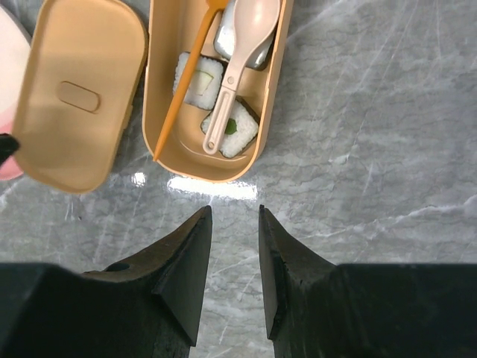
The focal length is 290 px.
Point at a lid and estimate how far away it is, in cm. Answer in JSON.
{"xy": [86, 60], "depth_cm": 28.5}
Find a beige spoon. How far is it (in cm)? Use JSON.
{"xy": [256, 16], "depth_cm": 20.2}
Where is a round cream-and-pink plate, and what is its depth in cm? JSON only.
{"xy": [13, 36], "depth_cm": 29.8}
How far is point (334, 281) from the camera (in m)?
0.03
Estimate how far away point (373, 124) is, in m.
0.24
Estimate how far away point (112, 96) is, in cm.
28.8
